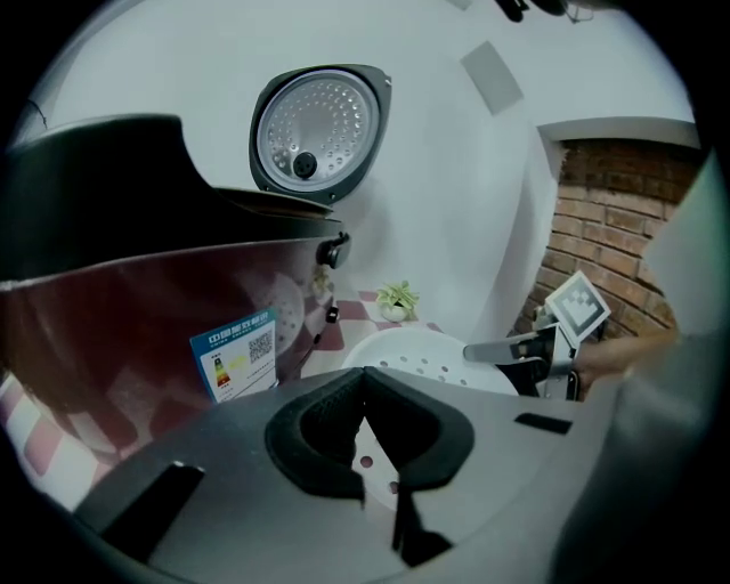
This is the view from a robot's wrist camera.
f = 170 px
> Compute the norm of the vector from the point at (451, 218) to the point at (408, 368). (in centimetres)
46.8 centimetres
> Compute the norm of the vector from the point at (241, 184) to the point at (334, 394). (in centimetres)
48.0 centimetres
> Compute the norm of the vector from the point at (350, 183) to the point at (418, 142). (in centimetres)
31.6 centimetres
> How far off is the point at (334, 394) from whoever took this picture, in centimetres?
7.7 centimetres
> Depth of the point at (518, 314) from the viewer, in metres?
0.479 metres
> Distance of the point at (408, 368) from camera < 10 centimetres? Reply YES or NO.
NO
